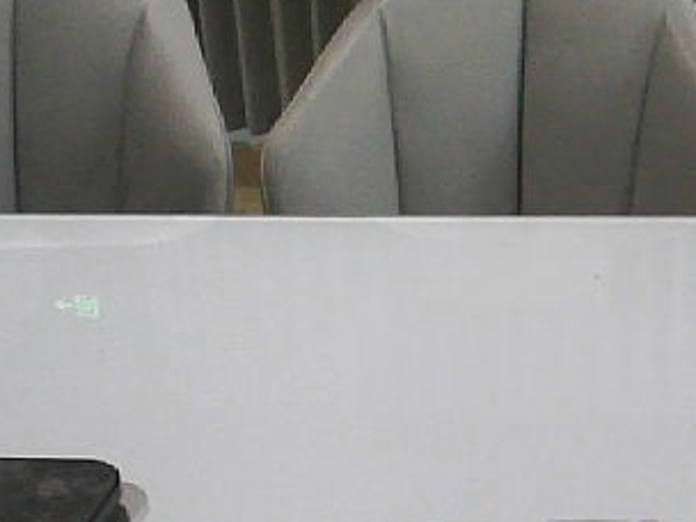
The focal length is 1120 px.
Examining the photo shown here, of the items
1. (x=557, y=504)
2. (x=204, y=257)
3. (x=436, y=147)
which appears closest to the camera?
(x=557, y=504)

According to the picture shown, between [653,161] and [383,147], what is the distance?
0.908 feet

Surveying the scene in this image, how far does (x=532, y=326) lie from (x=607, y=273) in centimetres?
10.5

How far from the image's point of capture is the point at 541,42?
1.167m

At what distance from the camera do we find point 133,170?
47.04 inches

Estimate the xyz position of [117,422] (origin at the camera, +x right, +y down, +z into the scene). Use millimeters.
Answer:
(-117, 83, 596)

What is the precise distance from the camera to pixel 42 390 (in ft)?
2.097

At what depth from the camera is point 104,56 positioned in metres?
1.217

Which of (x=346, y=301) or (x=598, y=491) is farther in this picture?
(x=346, y=301)

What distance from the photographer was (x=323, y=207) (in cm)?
114.0

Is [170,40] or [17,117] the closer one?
[170,40]

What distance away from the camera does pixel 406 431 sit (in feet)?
1.847

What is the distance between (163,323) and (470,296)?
193 mm

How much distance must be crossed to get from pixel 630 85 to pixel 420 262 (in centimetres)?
42.6

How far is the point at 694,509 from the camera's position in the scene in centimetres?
47.8

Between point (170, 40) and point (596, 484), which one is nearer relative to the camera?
point (596, 484)

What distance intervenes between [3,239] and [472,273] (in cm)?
36.8

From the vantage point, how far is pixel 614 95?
44.09 inches

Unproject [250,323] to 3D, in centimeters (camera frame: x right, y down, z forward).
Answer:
(-5.9, 3.9, 70.9)

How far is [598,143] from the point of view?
113.0cm

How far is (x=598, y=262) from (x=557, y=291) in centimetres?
6.3

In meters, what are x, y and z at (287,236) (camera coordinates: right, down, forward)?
(-0.045, -0.018, 0.871)

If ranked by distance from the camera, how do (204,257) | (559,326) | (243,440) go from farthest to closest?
(204,257), (559,326), (243,440)
